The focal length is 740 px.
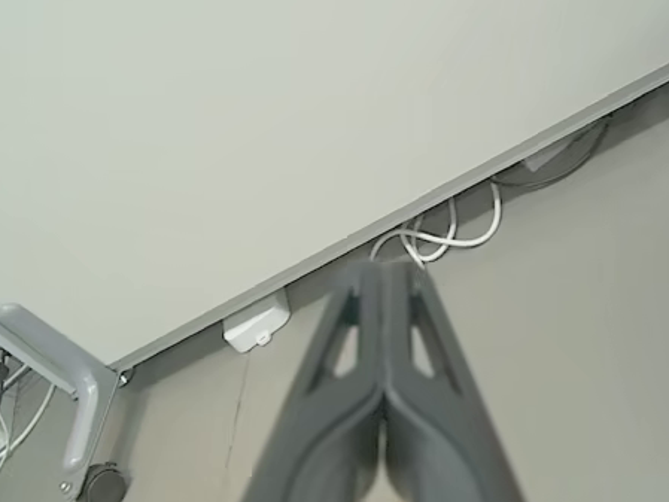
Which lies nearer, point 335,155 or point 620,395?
point 620,395

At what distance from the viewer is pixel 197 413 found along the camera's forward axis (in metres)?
1.016

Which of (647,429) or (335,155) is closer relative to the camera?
(647,429)

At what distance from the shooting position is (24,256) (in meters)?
0.951

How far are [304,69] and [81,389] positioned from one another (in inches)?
23.15

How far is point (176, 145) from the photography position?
32.91 inches

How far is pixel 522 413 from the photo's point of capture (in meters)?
0.684

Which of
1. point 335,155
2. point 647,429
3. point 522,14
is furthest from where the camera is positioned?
point 335,155

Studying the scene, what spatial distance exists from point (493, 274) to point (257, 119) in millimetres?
320

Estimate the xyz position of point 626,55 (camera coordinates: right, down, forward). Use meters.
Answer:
(0.309, -0.208, 0.749)

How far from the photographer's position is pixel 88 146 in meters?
0.842

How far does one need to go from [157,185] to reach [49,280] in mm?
226

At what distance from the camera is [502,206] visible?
90.1 centimetres

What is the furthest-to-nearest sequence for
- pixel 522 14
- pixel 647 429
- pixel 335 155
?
pixel 335 155
pixel 522 14
pixel 647 429

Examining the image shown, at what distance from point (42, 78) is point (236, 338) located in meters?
0.426

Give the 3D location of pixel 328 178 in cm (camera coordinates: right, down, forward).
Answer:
(-0.7, -8.6, 86.1)

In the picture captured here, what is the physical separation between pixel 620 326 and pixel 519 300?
12.9cm

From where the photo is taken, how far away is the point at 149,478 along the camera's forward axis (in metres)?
0.990

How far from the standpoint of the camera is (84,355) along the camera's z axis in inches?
42.15

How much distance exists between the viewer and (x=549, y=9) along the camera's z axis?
2.366 feet

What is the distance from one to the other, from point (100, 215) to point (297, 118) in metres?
0.279

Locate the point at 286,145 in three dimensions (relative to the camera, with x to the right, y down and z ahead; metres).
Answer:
(-0.054, -0.120, 0.832)
